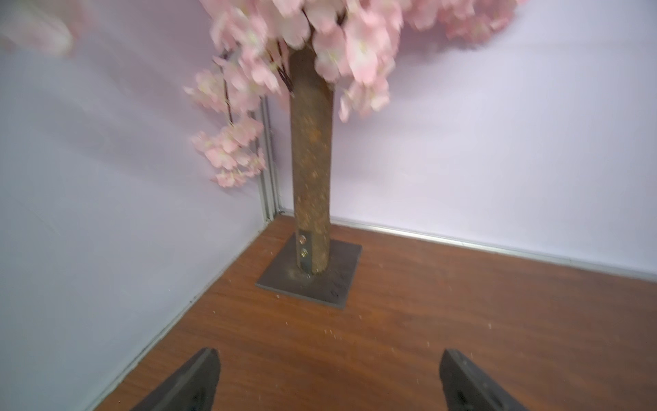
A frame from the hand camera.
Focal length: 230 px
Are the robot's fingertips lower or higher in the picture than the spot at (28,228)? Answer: lower
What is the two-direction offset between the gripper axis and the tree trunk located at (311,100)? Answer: 0.7 in to the left and 3.3 in up
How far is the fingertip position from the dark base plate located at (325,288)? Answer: approx. 9.8 in
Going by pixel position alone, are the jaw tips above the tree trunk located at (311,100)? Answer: no
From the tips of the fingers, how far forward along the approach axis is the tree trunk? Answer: approx. 8.2 in
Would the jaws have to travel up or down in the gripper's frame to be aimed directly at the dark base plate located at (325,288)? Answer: down
